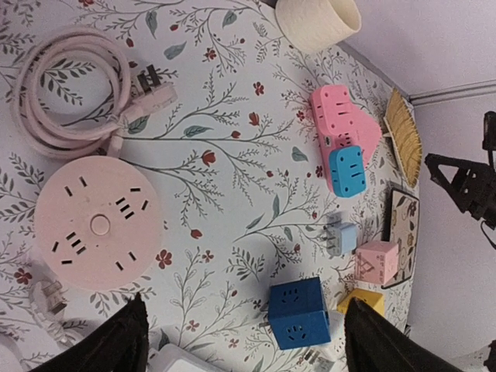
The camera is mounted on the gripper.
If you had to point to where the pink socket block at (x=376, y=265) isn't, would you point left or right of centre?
Left
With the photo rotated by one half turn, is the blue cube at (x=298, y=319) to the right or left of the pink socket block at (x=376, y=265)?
Right
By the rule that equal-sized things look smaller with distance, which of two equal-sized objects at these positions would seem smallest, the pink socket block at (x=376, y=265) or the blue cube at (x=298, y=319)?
The pink socket block
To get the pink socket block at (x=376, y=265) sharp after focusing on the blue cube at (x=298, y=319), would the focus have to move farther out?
Yes
